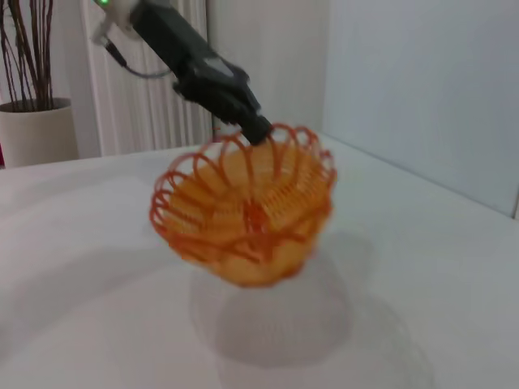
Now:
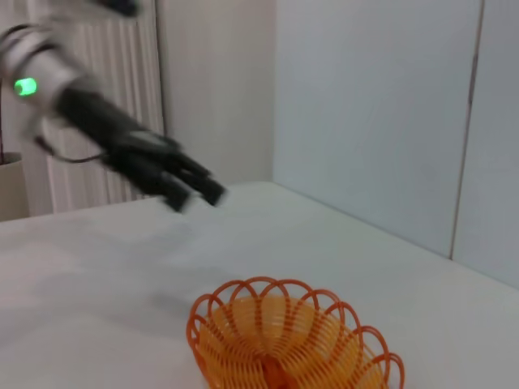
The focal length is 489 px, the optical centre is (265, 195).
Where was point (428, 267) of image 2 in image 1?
[488, 225]
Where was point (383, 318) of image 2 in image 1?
[439, 275]
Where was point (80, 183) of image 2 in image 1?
[127, 129]
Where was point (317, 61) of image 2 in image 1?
[378, 2]
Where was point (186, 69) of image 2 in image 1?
[234, 13]
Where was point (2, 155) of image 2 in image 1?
[52, 100]
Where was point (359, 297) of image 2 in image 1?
[414, 252]
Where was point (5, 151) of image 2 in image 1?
[54, 96]
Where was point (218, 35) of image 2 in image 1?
out of view
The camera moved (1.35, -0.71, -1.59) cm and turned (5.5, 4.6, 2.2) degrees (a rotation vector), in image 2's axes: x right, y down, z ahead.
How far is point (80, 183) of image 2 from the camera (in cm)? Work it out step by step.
Match in image 1: (127, 129)
Lens distortion: small
Without the rotation = (127, 129) rotated by (-5.5, -4.6, -2.2) degrees = (83, 181)
Shift in x = 83 - 80 = 3 px, too small to triangulate
Depth ≈ 173.2 cm
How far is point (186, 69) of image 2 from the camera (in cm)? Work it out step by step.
Match in image 1: (234, 13)
Lens distortion: small
Without the rotation = (234, 13) rotated by (-5.5, -4.6, -2.2) degrees = (190, 65)
Shift in x = 190 - 186 = 4 px, too small to triangulate
Depth ≈ 160.0 cm
